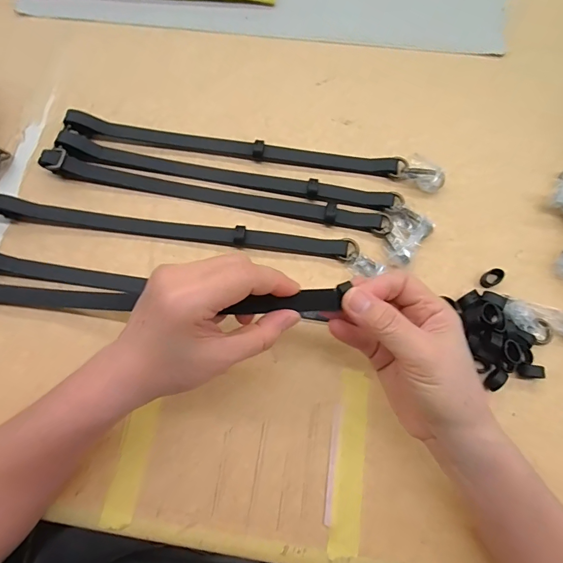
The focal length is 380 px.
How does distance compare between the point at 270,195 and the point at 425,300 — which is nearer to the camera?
the point at 425,300

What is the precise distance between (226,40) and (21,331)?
0.37 meters

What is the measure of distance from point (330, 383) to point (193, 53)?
0.38 meters

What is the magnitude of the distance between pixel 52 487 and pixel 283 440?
16.8cm

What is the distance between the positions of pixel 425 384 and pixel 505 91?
36.2 centimetres

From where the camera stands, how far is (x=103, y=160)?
0.38m

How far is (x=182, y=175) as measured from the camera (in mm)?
385

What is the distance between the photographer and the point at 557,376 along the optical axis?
1.097 feet

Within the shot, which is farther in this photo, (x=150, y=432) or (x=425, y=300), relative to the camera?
(x=150, y=432)

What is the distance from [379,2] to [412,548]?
610 millimetres

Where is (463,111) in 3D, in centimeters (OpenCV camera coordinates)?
(19.5, -18.3, 40.9)

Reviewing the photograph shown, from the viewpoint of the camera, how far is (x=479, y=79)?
0.42 metres

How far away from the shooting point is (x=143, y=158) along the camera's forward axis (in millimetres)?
388

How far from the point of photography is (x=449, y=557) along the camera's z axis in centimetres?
29.3

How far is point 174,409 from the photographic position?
0.32 meters

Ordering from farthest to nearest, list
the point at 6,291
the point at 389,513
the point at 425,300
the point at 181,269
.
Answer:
1. the point at 6,291
2. the point at 389,513
3. the point at 425,300
4. the point at 181,269

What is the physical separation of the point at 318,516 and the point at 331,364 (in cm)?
11.9

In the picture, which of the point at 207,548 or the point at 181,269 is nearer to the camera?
the point at 181,269

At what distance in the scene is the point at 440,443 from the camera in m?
0.26

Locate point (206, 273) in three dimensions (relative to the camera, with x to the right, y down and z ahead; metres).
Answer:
(-0.046, -0.005, 0.230)

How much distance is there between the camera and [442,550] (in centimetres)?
29.5

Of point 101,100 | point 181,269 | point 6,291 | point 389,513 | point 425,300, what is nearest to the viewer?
point 181,269

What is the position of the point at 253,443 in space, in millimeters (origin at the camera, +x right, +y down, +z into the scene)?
(-23, 134, 315)
